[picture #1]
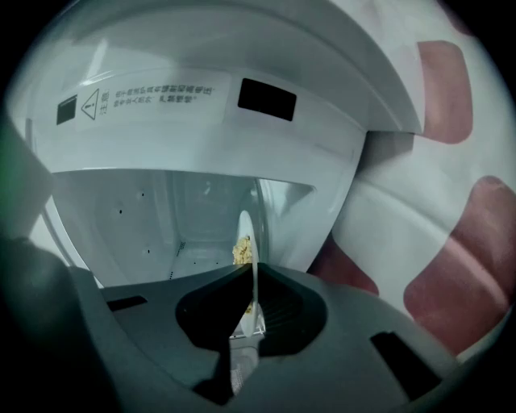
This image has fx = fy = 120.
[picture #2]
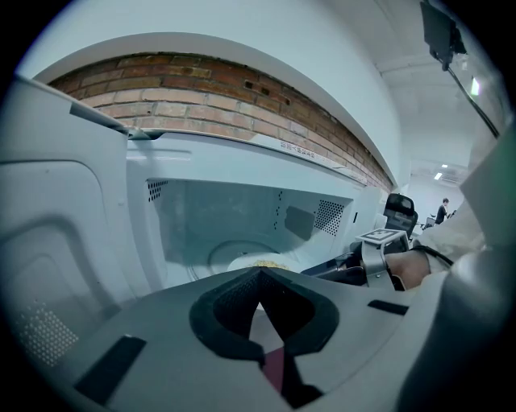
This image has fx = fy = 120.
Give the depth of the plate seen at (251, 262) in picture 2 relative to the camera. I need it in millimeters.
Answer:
~266 mm
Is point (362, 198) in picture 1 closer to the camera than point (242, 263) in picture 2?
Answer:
yes
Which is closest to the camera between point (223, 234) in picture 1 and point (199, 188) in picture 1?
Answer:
point (199, 188) in picture 1
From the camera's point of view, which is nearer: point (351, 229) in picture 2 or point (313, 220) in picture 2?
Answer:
point (351, 229) in picture 2
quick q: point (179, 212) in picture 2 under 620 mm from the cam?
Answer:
yes
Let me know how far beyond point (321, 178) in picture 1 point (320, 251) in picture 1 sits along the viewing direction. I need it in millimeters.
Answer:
~36 mm
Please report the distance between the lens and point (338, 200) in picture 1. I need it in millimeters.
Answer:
~70 mm
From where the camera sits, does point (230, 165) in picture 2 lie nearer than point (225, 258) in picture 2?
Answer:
yes
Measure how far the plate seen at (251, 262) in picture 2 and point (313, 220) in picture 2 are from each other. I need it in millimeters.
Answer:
~174 mm
